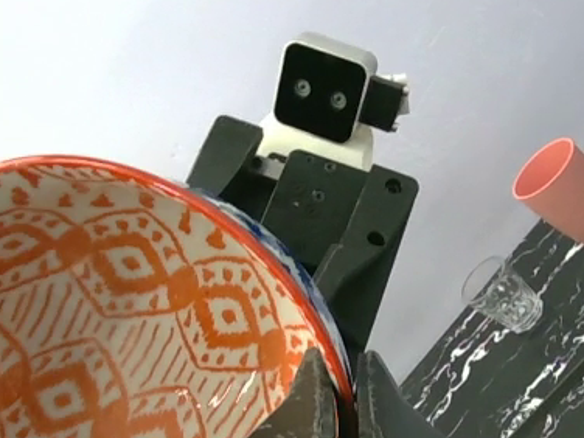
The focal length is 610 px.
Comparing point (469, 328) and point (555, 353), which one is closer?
point (555, 353)

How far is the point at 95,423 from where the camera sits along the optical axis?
6.82 inches

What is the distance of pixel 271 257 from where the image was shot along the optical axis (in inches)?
4.81

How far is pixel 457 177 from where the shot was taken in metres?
0.765

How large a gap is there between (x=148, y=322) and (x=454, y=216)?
2.140ft

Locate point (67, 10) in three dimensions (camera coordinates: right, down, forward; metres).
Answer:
(-0.242, -0.225, 0.714)

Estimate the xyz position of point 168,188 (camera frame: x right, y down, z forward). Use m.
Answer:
(-0.026, -0.006, 0.133)

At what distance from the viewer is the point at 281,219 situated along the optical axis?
0.270 m

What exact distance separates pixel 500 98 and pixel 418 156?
12.5cm

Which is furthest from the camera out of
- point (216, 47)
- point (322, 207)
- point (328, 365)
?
point (216, 47)

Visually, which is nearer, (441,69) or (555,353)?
(555,353)

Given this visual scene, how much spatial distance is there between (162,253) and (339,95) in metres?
0.152

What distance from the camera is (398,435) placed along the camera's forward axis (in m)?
0.086

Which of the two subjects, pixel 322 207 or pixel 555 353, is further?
pixel 555 353

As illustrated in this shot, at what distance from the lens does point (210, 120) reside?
0.742m

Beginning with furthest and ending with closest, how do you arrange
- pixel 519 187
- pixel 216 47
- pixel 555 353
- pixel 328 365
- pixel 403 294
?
pixel 403 294, pixel 216 47, pixel 519 187, pixel 555 353, pixel 328 365

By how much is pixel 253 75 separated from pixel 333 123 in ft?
1.515

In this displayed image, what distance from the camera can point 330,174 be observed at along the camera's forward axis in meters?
0.279

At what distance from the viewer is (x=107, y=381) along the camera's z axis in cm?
17.5

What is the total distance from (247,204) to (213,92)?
0.480 metres

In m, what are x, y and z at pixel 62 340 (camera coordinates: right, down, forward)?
(-0.063, 0.034, 0.174)

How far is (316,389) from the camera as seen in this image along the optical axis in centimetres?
10.9

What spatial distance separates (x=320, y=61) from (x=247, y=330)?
160 mm
